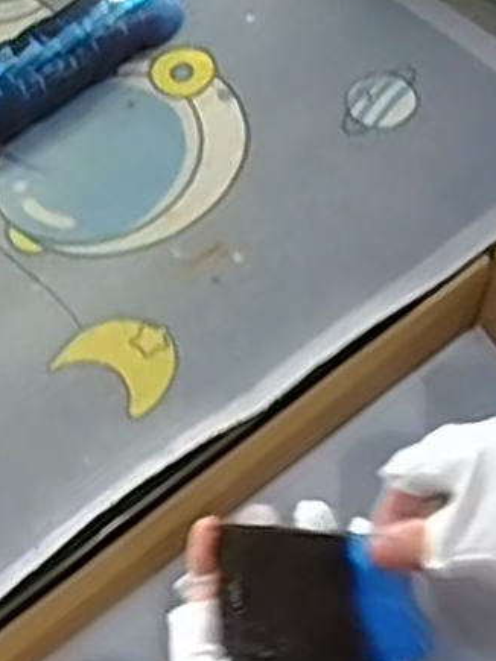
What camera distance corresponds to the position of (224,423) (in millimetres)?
495

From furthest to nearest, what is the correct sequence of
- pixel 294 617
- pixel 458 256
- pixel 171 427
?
1. pixel 458 256
2. pixel 171 427
3. pixel 294 617

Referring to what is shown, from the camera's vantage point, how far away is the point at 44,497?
0.477 meters

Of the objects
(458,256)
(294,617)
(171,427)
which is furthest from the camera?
(458,256)

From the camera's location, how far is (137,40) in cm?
63.5

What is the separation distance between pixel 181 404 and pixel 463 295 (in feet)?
0.521

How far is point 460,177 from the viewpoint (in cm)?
58.2

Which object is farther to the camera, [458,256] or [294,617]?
[458,256]

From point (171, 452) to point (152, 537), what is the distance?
0.041 meters

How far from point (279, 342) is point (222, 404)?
1.84 inches

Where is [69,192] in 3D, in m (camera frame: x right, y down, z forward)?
(-0.099, -0.076, 0.580)

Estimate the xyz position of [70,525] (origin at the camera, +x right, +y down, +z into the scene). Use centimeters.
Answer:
(-8.1, 8.8, 46.6)

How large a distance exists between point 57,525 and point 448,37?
14.24 inches

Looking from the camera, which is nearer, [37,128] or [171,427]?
[171,427]

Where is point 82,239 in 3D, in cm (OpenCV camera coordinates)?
(-8.9, -4.9, 56.1)

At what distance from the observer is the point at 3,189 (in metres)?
0.582

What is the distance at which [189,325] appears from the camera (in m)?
0.530

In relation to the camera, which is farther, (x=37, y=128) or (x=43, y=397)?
(x=37, y=128)

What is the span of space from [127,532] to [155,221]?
0.175m

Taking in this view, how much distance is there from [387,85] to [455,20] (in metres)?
0.060

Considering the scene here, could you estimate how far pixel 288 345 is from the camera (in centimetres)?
52.7

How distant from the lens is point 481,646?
507 mm

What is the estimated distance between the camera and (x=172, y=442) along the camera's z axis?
1.619 feet
